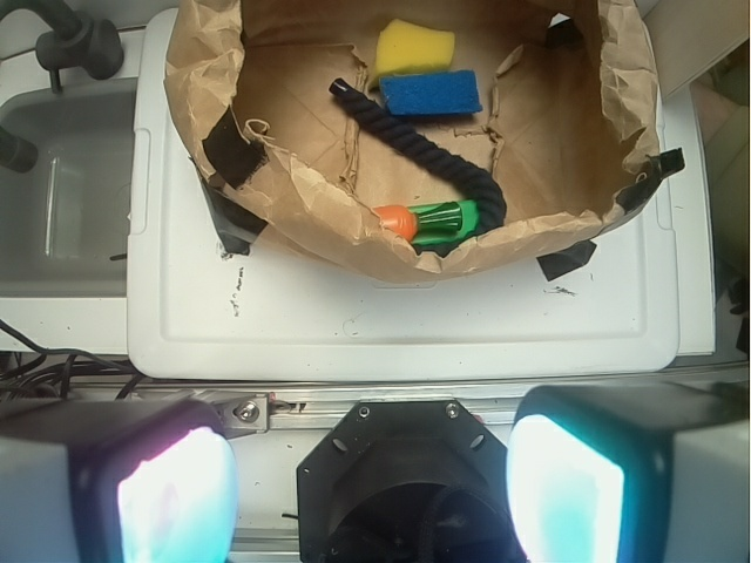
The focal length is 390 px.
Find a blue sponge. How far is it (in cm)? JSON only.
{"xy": [432, 94], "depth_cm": 26.5}
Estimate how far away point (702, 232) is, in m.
0.28
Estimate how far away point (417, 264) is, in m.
0.17
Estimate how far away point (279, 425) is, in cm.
27.6
